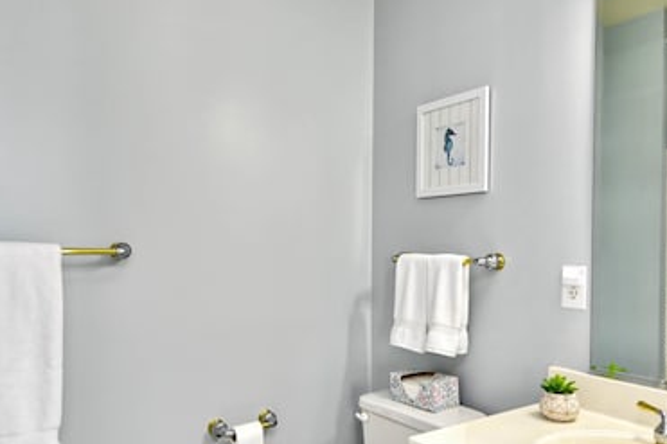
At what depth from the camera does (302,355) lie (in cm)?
199

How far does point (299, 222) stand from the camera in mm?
2004

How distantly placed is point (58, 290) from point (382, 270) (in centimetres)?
115

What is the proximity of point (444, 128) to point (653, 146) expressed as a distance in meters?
0.73

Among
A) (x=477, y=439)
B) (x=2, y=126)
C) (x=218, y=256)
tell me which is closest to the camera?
(x=477, y=439)

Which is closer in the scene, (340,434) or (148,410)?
(148,410)

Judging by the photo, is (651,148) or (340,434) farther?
(340,434)

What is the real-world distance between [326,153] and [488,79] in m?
0.71

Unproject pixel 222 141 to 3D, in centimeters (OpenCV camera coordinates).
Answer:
(-38, -28, 186)

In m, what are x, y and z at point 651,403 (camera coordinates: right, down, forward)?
(0.78, 0.44, 1.13)

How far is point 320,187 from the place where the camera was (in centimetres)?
206

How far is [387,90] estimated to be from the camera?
6.97ft

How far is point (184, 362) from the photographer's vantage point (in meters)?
1.75

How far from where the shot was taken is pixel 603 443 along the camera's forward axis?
1.08m

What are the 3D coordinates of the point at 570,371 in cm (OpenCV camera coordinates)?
(67, 42, 134)

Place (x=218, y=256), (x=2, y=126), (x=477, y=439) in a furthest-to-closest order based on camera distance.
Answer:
1. (x=218, y=256)
2. (x=2, y=126)
3. (x=477, y=439)

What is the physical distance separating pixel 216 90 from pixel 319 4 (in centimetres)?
59

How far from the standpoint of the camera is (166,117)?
5.80 ft

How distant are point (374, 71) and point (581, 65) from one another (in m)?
0.98

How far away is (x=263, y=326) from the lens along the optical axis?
1.91m

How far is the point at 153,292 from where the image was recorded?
1721 mm

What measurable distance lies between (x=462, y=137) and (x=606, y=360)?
86cm

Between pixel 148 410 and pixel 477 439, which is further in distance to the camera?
pixel 148 410
